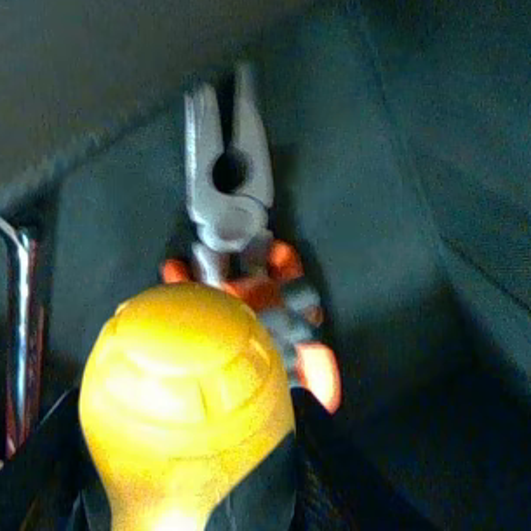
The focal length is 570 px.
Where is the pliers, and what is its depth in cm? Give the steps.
Position in the image: (246, 262)
Endpoints: (160, 273), (278, 240)
Apparent size = sqrt((278 - 160)^2 + (273 - 240)^2) = 123 px
True size ≈ 3.2 cm
Distance = focal length * true size / apparent size = 570 * 3.2 / 123 = 14.8 cm
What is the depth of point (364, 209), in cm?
16.2
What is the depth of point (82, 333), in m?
0.159
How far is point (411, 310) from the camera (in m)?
0.191
